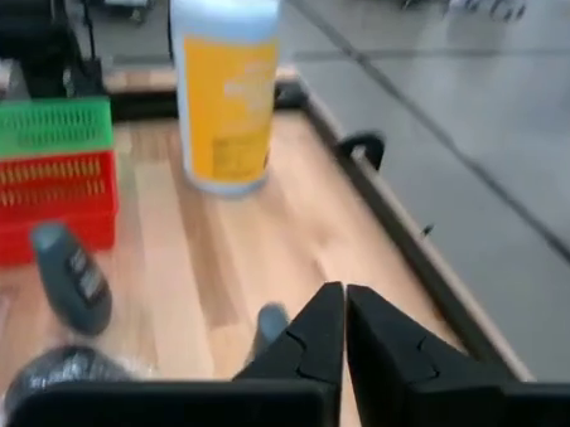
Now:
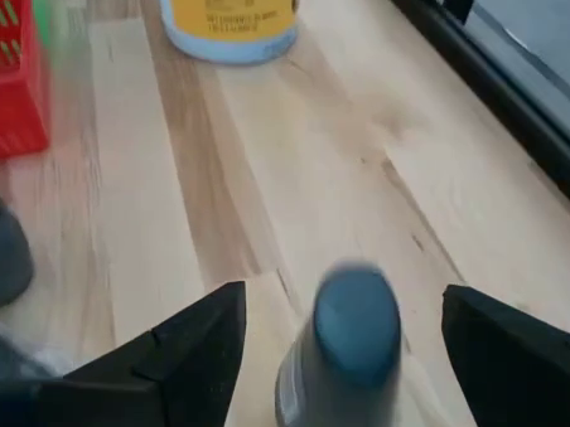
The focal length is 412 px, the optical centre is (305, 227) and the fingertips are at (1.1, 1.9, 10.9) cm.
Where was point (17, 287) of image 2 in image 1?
[103, 326]
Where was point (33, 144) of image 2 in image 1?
[105, 245]
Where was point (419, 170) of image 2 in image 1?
[335, 267]
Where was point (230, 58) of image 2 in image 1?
[225, 192]
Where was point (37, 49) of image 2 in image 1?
[112, 190]
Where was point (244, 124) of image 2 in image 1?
[232, 235]
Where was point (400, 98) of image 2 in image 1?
[328, 222]
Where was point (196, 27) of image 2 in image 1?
[206, 175]
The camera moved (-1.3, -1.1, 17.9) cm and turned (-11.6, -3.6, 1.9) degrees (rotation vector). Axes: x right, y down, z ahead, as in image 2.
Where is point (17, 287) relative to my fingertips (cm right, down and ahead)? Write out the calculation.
In image 1: (103, 326)
Lens distortion: small
Corrected for the turn = (103, 326) rotated by (11.6, 3.6, -1.9) degrees = (141, 245)
Shift in x = 141 − 17 = 124 px
Pixels from centre = 141 − 305 = -164 px
Depth = (focal length × move right − pixels from centre × move ahead) ÷ shift = (412 × (-1.3) − (-164) × 17.9) ÷ 124 = (-535.6 − (-2935.6)) ÷ 124 = 2400 ÷ 124 = 19.4 cm
Right of the camera ≈ -13.8 cm
Down from the camera ≈ 2.9 cm
Offset = (right, down, depth) − fingertips = (-13.8, 2.9, 19.4) − (1.1, 1.9, 10.9) = (-14.9, 1.0, 8.5) cm
Between the fingers? no
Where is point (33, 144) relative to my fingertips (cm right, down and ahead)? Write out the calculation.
In image 1: (105, 245)
Lens distortion: small
Corrected for the turn = (105, 245) rotated by (11.6, 3.6, -1.9) degrees = (134, 168)
Shift in x = 134 − 33 = 101 px
Pixels from centre = 134 − 305 = -171 px
Depth = (focal length × move right − pixels from centre × move ahead) ÷ shift = (412 × (-1.3) − (-171) × 17.9) ÷ 101 = (-535.6 − (-3060.9)) ÷ 101 = 2525.3 ÷ 101 = 25.0 cm
Right of the camera ≈ -16.7 cm
Down from the camera ≈ -5.1 cm
Offset = (right, down, depth) − fingertips = (-16.7, -5.1, 25.0) − (1.1, 1.9, 10.9) = (-17.8, -7.0, 14.1) cm
Between the fingers? no
